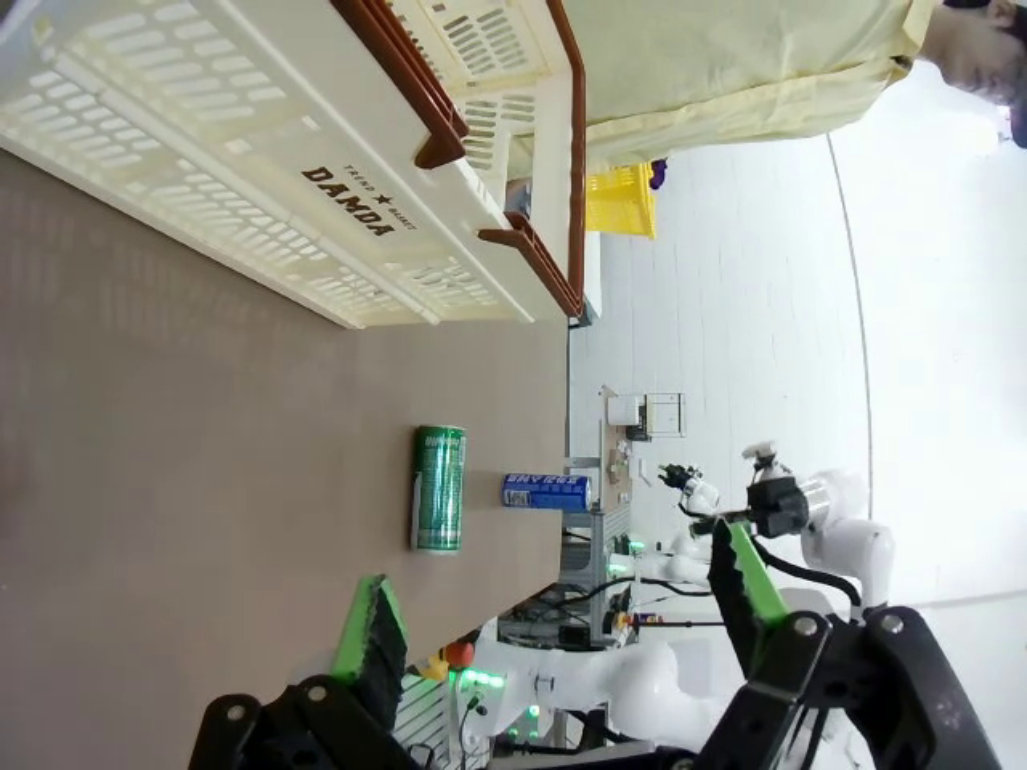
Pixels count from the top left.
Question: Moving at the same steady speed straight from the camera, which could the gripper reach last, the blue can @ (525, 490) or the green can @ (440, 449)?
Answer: the blue can

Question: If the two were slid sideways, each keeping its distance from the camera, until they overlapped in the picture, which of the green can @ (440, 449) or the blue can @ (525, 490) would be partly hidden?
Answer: the blue can

